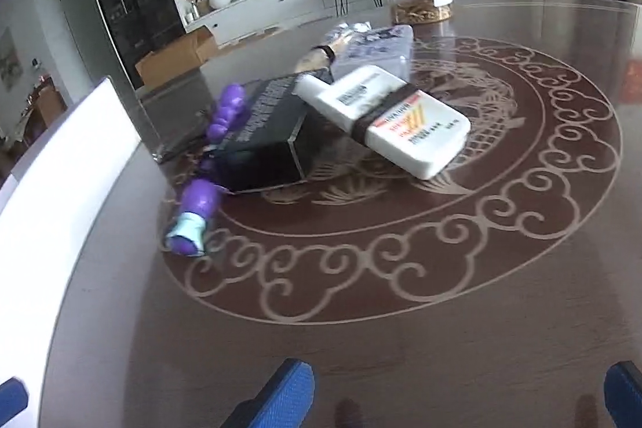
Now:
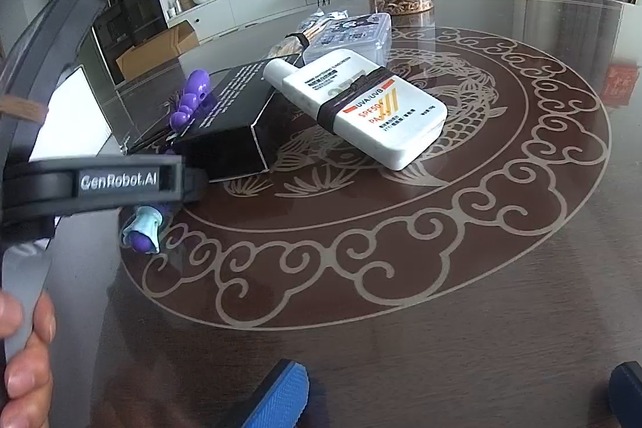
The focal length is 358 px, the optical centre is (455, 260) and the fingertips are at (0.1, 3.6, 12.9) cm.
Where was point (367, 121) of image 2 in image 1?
[397, 135]
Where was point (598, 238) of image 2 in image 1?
[612, 238]
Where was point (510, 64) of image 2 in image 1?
[528, 74]
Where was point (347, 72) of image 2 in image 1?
[376, 88]
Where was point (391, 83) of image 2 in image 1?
[417, 98]
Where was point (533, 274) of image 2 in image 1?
[550, 272]
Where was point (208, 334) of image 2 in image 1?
[255, 329]
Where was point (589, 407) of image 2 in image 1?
[599, 391]
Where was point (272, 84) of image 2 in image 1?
[304, 100]
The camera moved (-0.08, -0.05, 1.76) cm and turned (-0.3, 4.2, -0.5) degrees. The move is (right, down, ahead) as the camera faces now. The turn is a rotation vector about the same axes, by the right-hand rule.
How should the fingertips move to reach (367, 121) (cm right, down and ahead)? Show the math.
Same point in image 1: (397, 135)
Lens distortion: small
Corrected for the turn = (397, 135) rotated by (0.3, -4.2, 0.5) degrees = (371, 130)
Shift in y = 130 - 121 = 9 px, too small to triangulate
Depth ≈ 17.3 cm
Right of the camera ≈ -4.6 cm
Down from the camera ≈ -7.2 cm
Offset = (right, down, depth) - fingertips = (-4.6, -7.2, 17.3) - (0.1, 3.6, 12.9) = (-4.7, -10.8, 4.4) cm
Between the fingers? no
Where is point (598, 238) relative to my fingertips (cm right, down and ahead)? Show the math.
Same point in image 1: (612, 238)
Lens distortion: too large to triangulate
Depth ≈ 16.0 cm
Right of the camera ≈ 6.8 cm
Down from the camera ≈ -1.0 cm
Offset = (right, down, depth) - fingertips = (6.8, -1.0, 16.0) - (0.1, 3.6, 12.9) = (6.7, -4.6, 3.1) cm
Between the fingers? no
